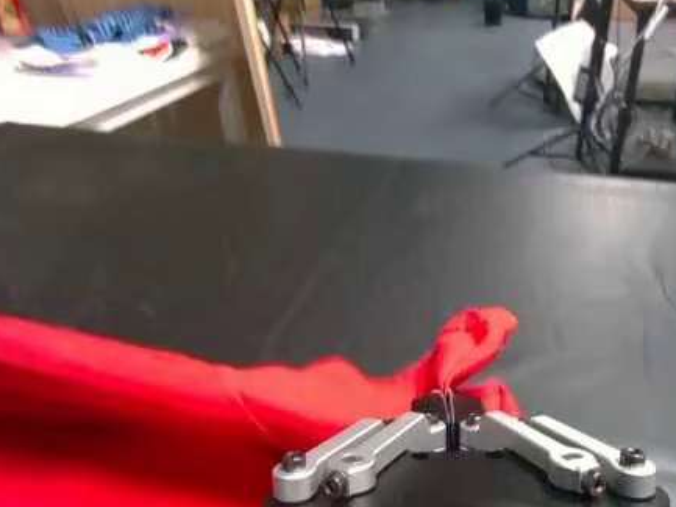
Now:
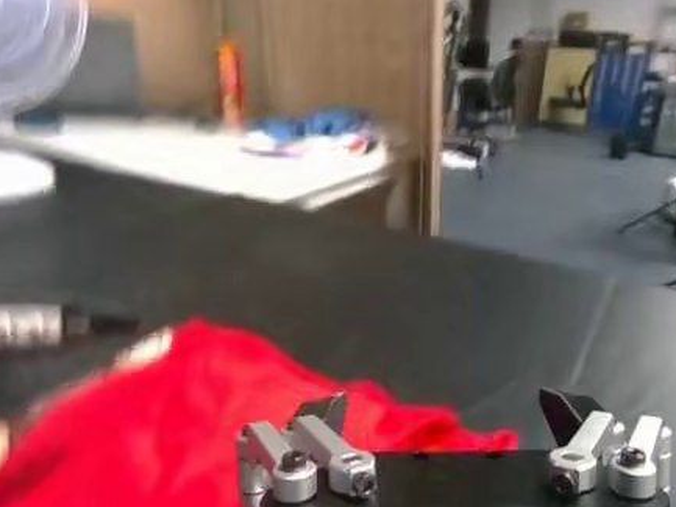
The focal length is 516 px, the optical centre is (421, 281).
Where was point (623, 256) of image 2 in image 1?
[496, 128]
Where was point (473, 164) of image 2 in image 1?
[343, 49]
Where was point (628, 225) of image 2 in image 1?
[500, 95]
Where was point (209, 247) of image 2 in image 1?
out of view
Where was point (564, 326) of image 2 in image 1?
[331, 216]
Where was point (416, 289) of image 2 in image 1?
[189, 202]
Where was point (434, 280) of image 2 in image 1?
[212, 189]
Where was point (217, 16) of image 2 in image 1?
out of view
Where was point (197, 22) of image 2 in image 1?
out of view
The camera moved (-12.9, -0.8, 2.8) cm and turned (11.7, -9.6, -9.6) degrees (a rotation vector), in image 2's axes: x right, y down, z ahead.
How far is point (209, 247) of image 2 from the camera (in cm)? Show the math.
In image 1: out of view, so can't triangulate
Depth by eye ≈ 59.8 cm
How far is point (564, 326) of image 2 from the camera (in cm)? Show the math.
In image 1: (331, 216)
Lens distortion: small
Without the rotation = (331, 216) rotated by (-11.7, 9.6, 9.6) degrees = (422, 315)
Parallax in x = 422 − 564 = -142 px
Pixels from centre = 422 − 421 = 1 px
Depth = (focal length × move right − pixels from centre × move ahead) / parallax = (516 × (-12.9) − 1 × 2.8) / (-142) = (-6656.4 − 2.8) / (-142) = -6659.2 / (-142) = 46.9 cm
